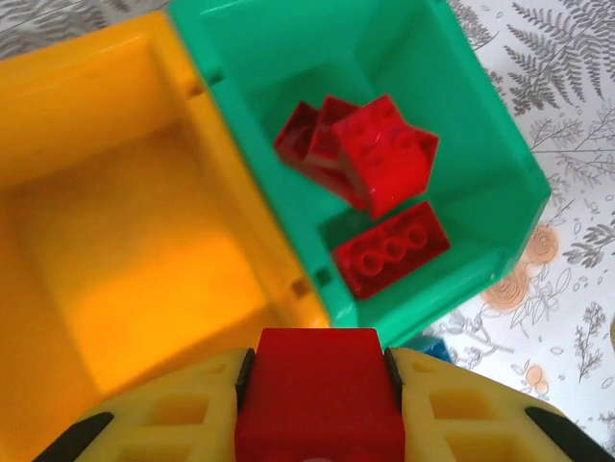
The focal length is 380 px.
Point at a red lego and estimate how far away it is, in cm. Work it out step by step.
Pixel: (389, 250)
Edges: (377, 226), (405, 274)
Apparent size = √((405 - 377)² + (274 - 226)²) = 56 px
Physical size ≈ 3.1 cm
Depth = focal length × physical size / apparent size = 380 × 3.1 / 56 = 21.0 cm
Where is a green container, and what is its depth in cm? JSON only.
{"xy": [267, 55], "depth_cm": 19.9}
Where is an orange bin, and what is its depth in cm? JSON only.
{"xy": [148, 262], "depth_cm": 20.3}
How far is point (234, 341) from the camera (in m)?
0.208
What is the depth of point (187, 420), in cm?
7.0
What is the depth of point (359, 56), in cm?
23.9
